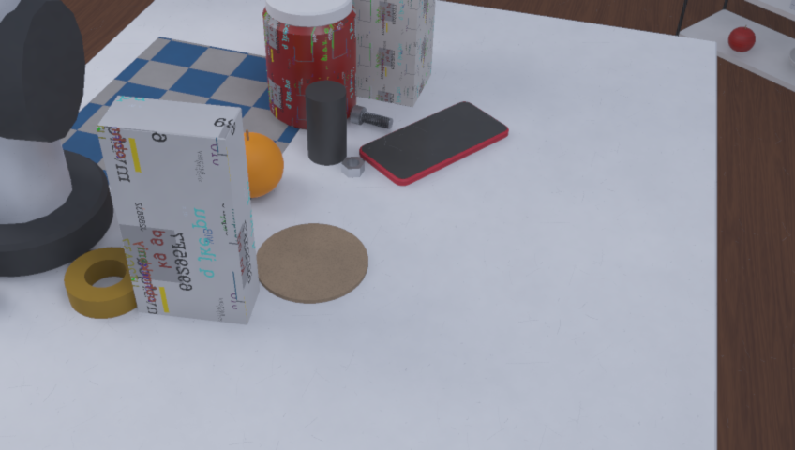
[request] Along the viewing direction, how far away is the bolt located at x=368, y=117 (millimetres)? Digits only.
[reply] 890
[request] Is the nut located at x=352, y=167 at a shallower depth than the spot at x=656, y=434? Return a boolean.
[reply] False
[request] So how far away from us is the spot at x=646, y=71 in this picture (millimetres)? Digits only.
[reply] 998
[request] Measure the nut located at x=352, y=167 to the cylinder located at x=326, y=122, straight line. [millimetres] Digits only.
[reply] 49
